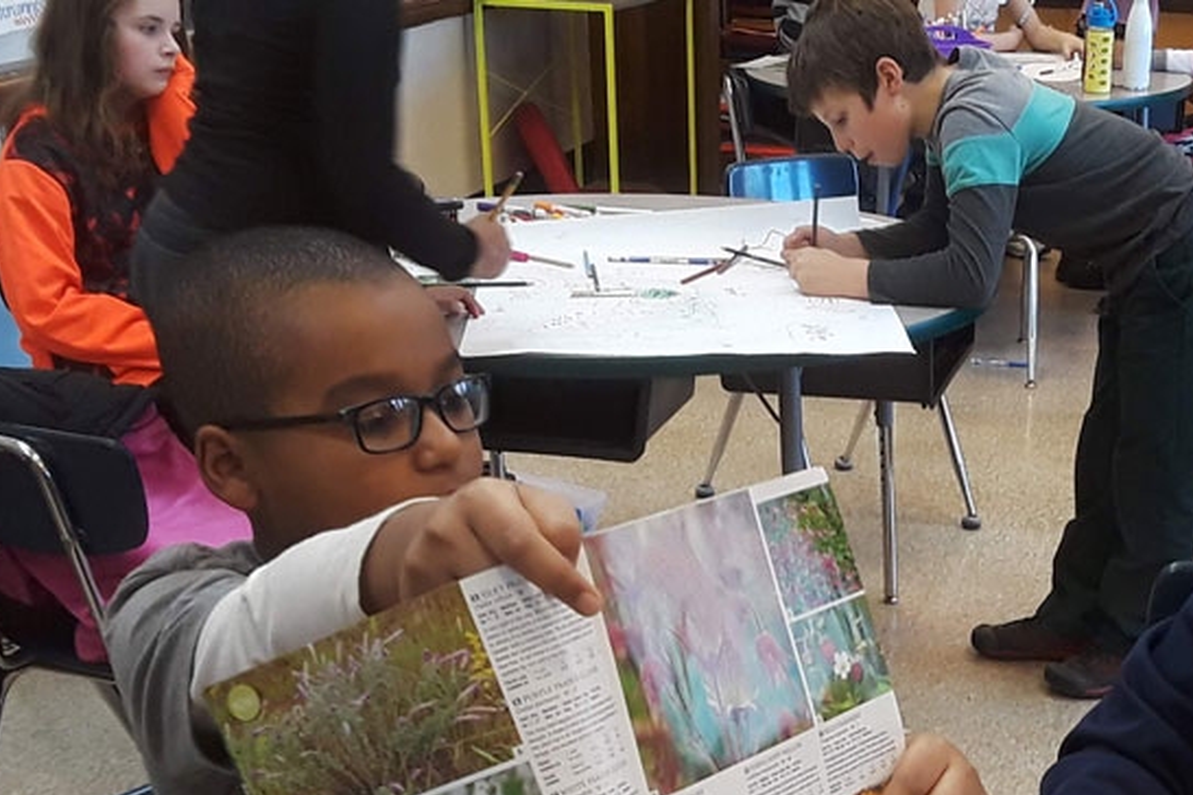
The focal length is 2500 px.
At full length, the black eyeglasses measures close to 0.16 m.
